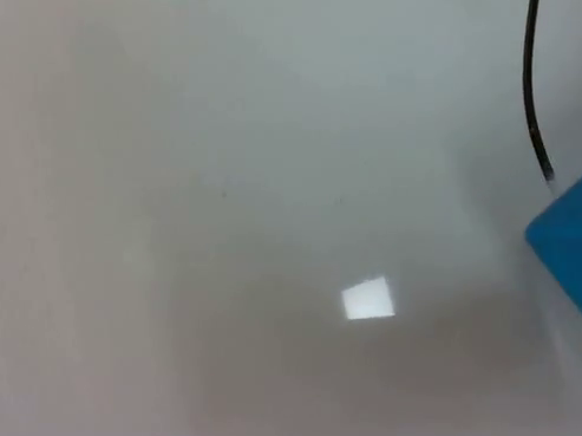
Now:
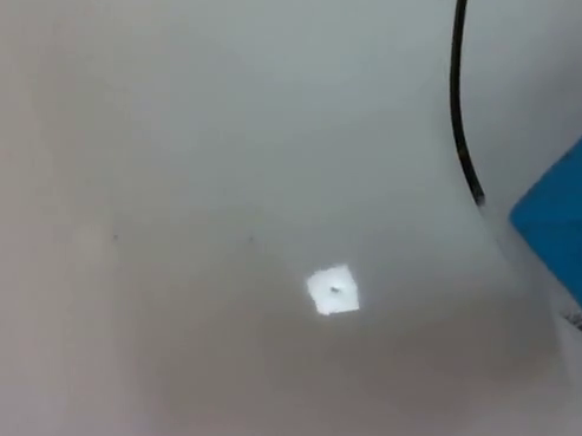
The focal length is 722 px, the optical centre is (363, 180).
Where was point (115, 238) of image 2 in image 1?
[222, 195]
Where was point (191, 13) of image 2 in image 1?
out of view
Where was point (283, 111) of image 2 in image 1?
[371, 88]
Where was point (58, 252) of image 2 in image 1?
[174, 204]
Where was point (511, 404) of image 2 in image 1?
[575, 367]
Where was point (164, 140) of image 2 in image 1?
[266, 109]
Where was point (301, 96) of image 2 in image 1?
[387, 74]
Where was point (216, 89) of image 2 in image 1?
[312, 65]
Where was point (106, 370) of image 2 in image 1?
[212, 311]
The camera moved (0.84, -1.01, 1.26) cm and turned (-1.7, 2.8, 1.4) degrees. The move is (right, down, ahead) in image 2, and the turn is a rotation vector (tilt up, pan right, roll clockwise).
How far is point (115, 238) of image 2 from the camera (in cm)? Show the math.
Match in image 1: (222, 195)
Lens distortion: small
Without the rotation = (222, 195) rotated by (1.7, -2.8, -1.4) degrees = (185, 178)
Disparity in x = 185 − 115 = 70 px
Pixels from centre = 185 − 363 = -178 px
Depth = (focal length × move right − pixels from centre × move ahead) / disparity = (722 × 0.84 − (-178) × 1.26) / 70 = (606.48 − (-224.28)) / 70 = 830.76 / 70 = 11.9 cm
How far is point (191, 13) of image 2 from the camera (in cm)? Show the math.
Match in image 1: out of view, so can't triangulate
Estimated depth ≈ 12.8 cm
